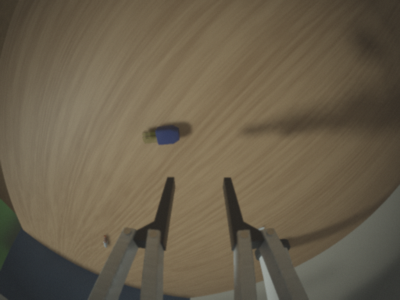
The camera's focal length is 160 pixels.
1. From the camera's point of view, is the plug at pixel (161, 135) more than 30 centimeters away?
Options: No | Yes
No
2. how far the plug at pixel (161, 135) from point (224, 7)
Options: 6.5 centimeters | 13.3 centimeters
13.3 centimeters
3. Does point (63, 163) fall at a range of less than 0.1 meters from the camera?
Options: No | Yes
No
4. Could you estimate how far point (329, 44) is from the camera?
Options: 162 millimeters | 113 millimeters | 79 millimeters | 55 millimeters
113 millimeters
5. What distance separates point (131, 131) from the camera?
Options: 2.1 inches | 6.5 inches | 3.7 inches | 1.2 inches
6.5 inches
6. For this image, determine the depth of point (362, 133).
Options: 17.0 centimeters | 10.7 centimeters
17.0 centimeters
